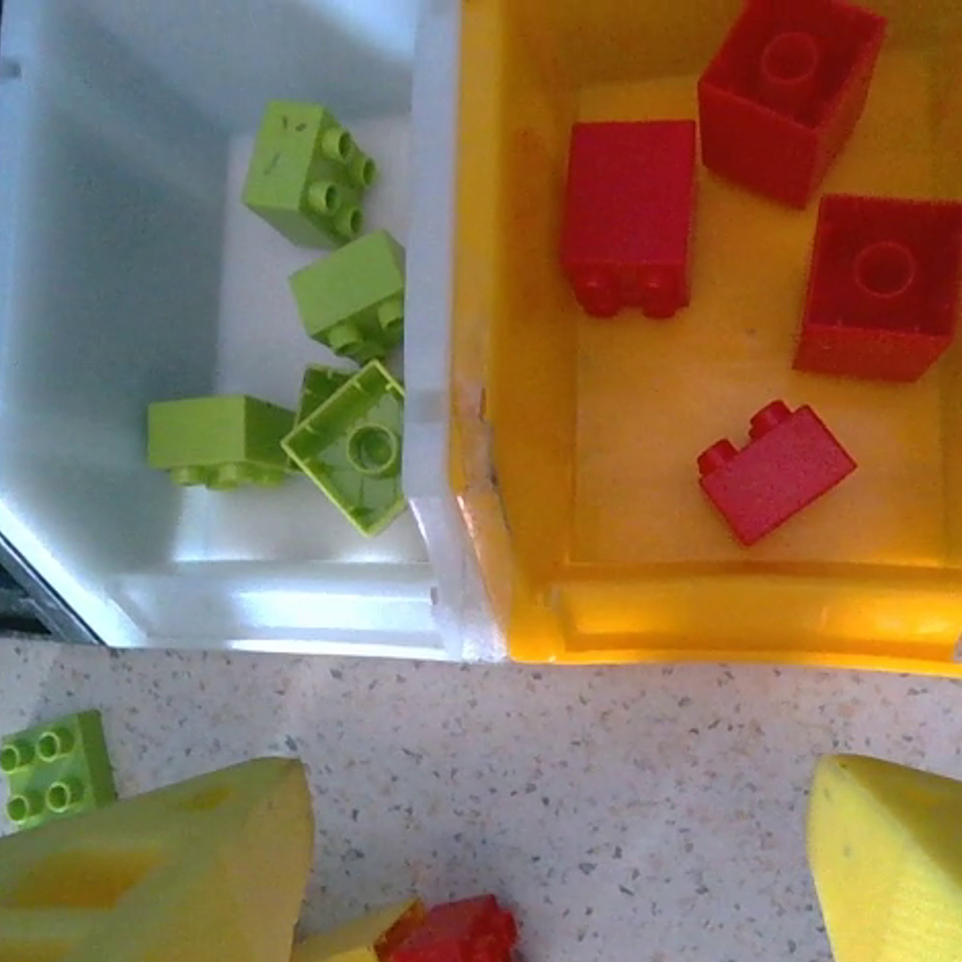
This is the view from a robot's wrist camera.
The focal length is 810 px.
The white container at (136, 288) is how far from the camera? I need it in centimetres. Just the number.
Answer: 22.8
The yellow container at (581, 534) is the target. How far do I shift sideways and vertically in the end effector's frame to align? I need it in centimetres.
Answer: right: 0.8, down: 3.7
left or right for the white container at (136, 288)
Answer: left
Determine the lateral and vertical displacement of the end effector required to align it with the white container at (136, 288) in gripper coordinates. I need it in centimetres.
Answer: left: 12.0, up: 2.6
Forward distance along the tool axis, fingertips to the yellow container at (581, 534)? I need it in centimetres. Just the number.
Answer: 13.2
